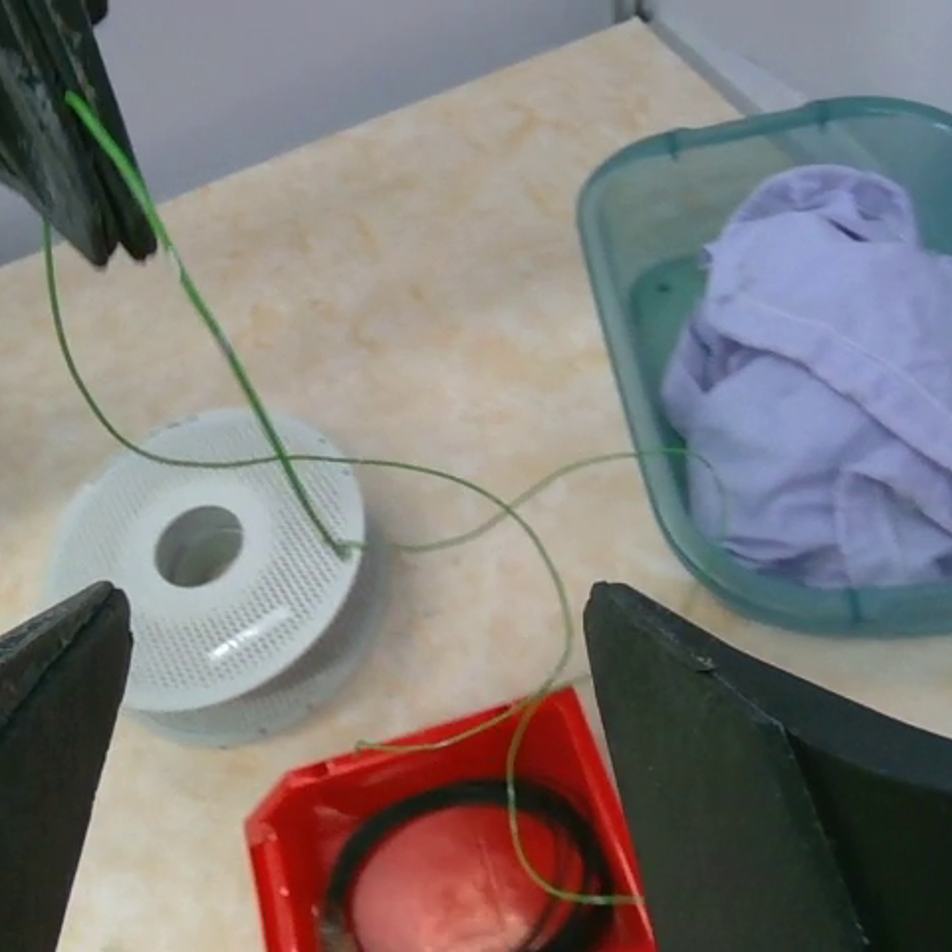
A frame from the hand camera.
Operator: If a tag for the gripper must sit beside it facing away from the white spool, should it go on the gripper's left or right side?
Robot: right
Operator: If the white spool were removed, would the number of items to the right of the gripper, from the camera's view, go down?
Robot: no
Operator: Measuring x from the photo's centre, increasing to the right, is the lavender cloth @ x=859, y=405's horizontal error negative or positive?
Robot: positive
